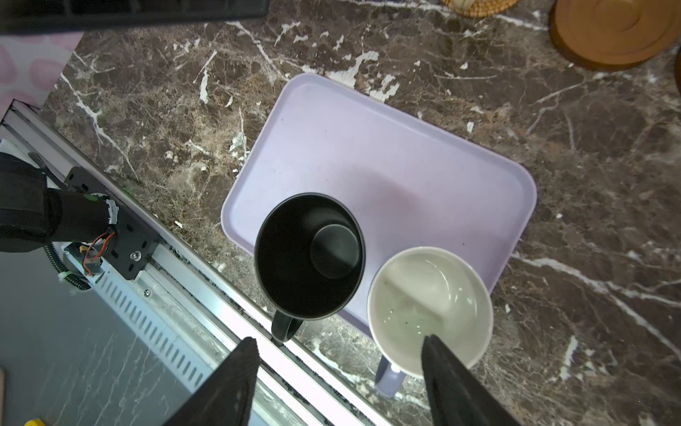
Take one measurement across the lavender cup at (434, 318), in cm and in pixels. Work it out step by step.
True size: about 8.6 cm
Edges: (369, 325), (492, 312)
Apparent size = sqrt((492 - 369)^2 + (325 - 312)^2) = 124 px
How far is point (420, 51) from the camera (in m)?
0.288
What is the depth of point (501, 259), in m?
0.236
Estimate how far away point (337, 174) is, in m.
0.290
